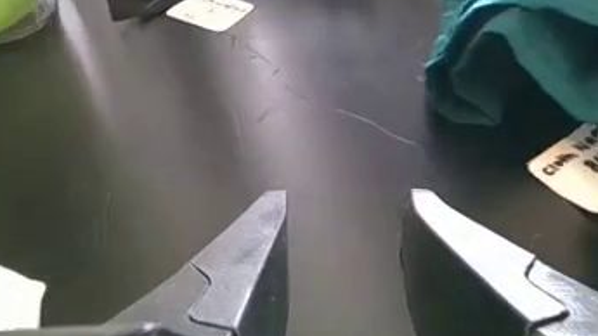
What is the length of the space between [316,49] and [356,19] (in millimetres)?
37

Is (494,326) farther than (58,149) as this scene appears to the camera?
No

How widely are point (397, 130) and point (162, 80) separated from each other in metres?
0.137

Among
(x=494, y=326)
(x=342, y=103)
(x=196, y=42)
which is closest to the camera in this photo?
(x=494, y=326)

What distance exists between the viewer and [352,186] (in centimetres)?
23.7

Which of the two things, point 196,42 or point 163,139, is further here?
point 196,42

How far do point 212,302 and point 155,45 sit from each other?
302 mm

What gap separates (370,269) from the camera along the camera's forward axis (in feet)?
0.676

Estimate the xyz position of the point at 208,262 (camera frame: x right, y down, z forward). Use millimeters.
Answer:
(-12, 12, 75)

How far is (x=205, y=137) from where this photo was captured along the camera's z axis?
27.2 cm

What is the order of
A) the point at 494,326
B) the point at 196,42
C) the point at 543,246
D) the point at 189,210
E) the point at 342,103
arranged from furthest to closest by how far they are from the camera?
the point at 196,42 > the point at 342,103 > the point at 189,210 > the point at 543,246 > the point at 494,326

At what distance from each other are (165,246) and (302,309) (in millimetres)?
63

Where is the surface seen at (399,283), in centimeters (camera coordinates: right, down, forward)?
(3.5, 4.0, 20.1)

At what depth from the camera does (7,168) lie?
0.894ft

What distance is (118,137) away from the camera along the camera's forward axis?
280 mm

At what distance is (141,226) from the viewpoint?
235 mm

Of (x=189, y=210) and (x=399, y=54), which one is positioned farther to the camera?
(x=399, y=54)

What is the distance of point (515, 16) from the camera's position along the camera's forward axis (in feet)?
0.718

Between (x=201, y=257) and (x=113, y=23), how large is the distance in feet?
1.097

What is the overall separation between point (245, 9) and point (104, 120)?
0.406 feet

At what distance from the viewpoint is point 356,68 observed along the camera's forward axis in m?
0.299

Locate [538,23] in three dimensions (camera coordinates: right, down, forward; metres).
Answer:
(0.095, -0.058, 0.221)

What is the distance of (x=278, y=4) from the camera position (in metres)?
0.362
